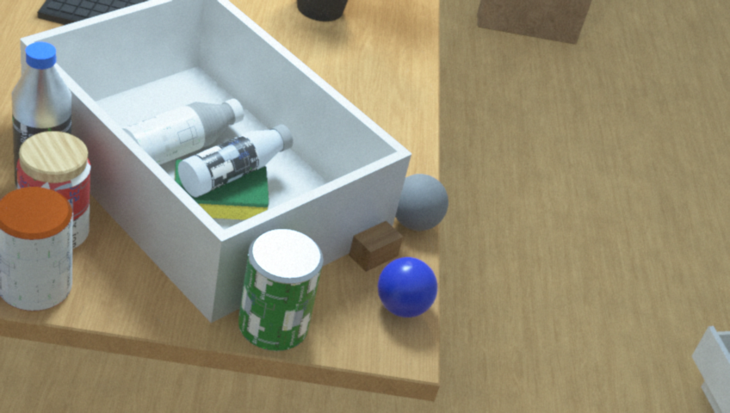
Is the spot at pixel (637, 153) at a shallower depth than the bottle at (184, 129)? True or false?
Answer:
false
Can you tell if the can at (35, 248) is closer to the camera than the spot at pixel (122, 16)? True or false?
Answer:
true
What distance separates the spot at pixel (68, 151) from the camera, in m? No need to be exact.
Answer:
~1.2 m
